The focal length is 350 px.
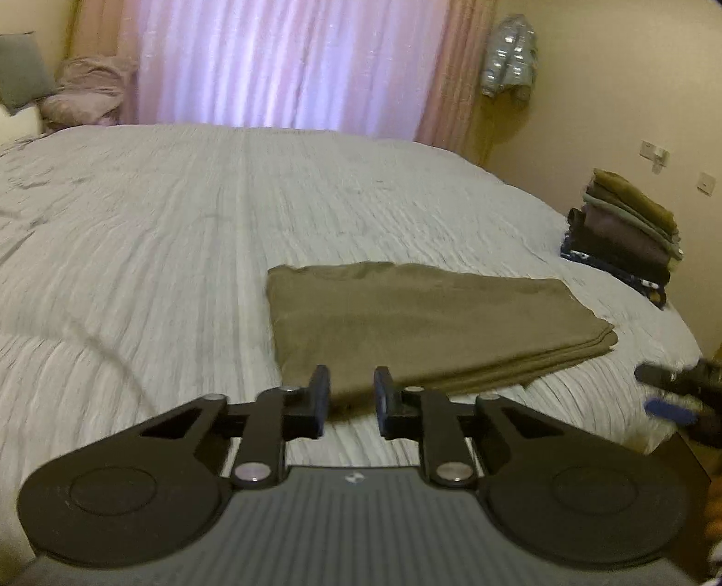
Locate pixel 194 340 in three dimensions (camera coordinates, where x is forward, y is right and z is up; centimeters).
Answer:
(26.4, -13.8, -4.0)

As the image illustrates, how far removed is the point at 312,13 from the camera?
4.536 feet

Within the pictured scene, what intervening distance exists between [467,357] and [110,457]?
0.267 metres

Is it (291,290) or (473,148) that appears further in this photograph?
(473,148)

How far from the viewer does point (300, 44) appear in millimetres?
1472

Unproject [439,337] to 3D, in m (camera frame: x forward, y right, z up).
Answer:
(0.301, 0.070, -0.039)

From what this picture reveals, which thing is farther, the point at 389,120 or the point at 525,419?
the point at 389,120

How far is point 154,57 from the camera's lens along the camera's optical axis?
120.7 centimetres

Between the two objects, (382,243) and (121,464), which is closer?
(121,464)

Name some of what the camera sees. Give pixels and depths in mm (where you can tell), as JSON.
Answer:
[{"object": "pink blanket", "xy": [79, 92]}, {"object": "olive-brown garment", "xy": [430, 323], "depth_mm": 320}, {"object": "striped grey bed cover", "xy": [153, 254], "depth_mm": 360}]

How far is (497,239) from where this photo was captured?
27.02 inches

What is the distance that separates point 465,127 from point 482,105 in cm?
20.6

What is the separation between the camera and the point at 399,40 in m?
1.606

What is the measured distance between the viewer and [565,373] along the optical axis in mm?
303

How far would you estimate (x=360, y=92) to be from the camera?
1.735 meters

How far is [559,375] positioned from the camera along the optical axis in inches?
11.77

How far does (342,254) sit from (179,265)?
0.706 feet

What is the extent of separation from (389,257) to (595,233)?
1.785ft
